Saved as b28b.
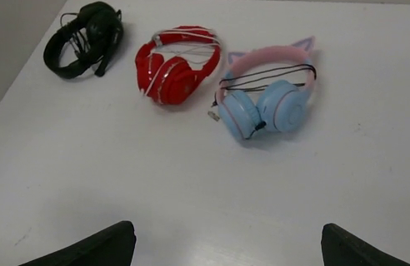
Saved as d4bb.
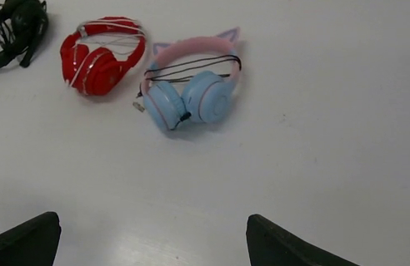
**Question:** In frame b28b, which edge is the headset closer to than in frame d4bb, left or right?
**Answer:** right

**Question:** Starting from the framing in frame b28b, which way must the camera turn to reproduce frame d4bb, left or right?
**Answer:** right

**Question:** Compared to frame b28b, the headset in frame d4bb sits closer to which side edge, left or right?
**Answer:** left

